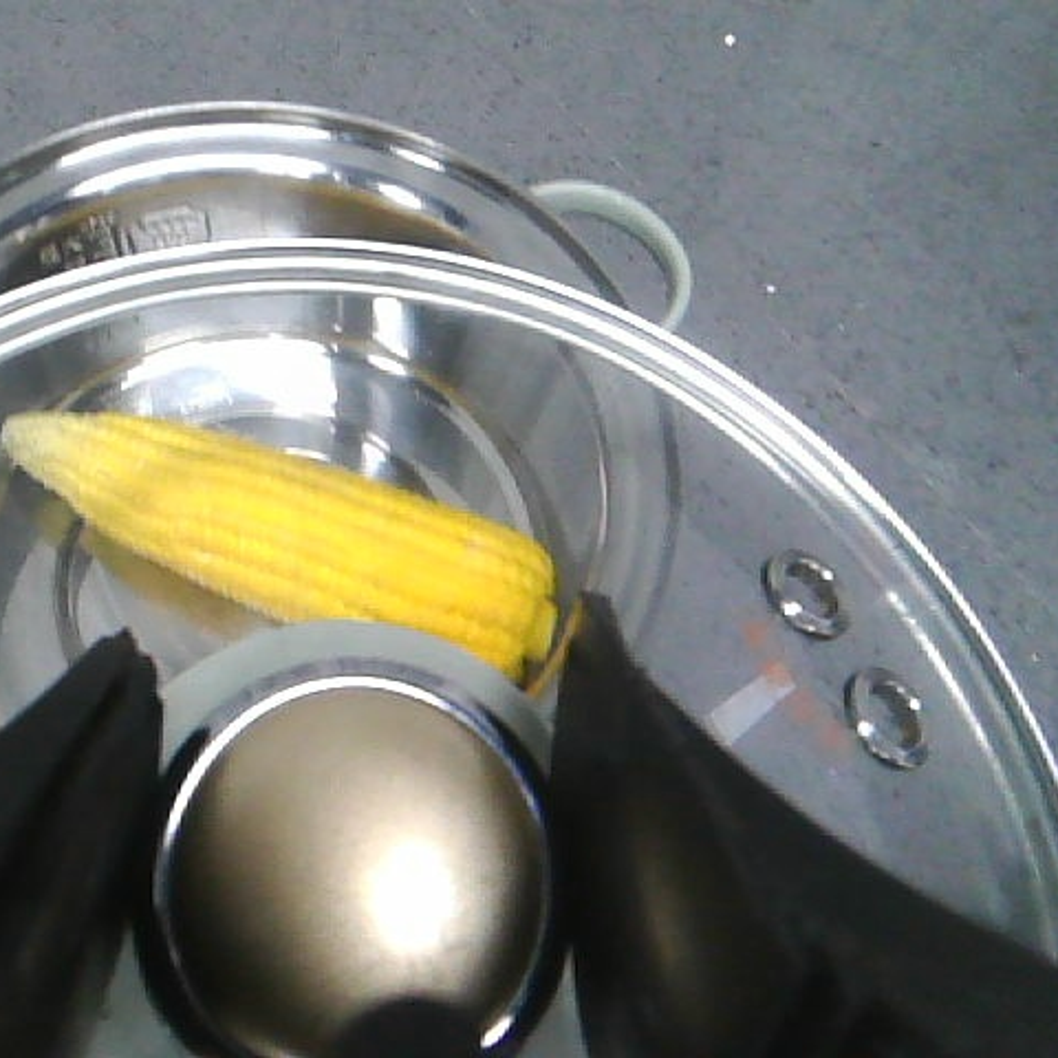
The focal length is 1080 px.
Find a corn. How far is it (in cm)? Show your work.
Position in the image: (298, 538)
Edge pixels: (7, 451), (553, 618)
Apparent size = √((553 − 7)² + (618 − 451)²) = 571 px
Real size ≈ 15.9 cm
Depth = focal length × real size ÷ apparent size = 1080 × 15.9 ÷ 571 = 30.1 cm
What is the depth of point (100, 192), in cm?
34.6
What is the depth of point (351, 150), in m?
0.35
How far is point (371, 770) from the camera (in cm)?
10.5
